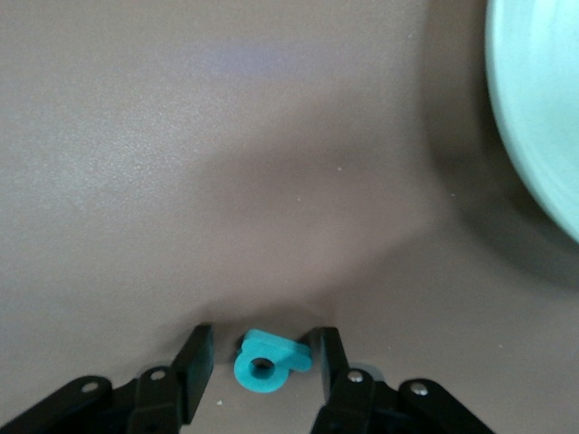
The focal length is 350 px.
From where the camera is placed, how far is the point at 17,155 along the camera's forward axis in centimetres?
13.7

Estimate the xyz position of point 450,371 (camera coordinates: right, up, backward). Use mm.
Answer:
(73, -71, -161)

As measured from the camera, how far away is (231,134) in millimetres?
138

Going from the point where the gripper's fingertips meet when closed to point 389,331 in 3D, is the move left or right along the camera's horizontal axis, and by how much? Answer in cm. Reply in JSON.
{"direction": "right", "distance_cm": 5.4}

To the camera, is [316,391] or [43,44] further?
[316,391]

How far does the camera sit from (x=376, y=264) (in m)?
0.15

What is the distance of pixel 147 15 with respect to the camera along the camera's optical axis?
5.10 inches

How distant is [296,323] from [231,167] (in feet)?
0.24

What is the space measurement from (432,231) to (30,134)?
167mm

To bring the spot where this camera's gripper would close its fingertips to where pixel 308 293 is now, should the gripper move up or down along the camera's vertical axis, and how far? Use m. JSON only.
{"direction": "up", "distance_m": 0.027}

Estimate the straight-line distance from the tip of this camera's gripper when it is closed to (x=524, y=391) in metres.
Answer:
0.12

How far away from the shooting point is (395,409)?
0.346 feet

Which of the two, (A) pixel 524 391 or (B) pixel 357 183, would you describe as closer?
(B) pixel 357 183

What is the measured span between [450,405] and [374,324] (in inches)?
2.24

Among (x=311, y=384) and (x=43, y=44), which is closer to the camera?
(x=43, y=44)

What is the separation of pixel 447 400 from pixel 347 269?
0.202 feet

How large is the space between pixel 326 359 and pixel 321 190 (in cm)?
6.6

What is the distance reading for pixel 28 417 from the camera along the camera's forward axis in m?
0.10

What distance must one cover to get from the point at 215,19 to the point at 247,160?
0.176 feet

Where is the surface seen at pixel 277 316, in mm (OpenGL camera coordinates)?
(-6, -43, -153)

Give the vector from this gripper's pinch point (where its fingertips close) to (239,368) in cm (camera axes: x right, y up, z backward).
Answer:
(-1.2, -0.4, 1.5)

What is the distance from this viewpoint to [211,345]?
15.4cm

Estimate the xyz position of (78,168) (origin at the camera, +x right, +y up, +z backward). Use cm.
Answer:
(-8.5, 2.0, -13.9)

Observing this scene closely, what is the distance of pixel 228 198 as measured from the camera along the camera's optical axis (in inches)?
5.63

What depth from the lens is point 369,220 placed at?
0.15 meters
